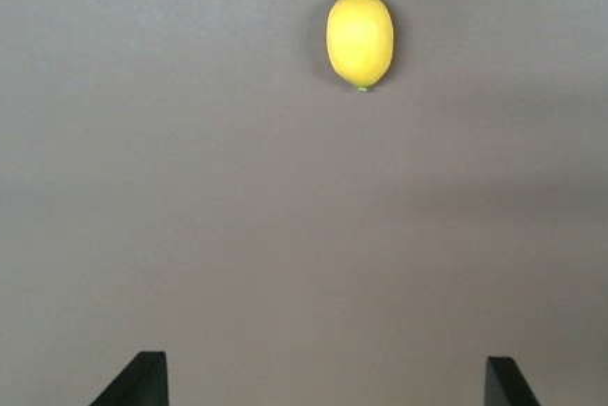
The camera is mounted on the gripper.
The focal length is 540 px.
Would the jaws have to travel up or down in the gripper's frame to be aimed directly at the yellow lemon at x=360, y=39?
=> up
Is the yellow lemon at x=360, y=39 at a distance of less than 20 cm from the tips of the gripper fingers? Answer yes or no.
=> no
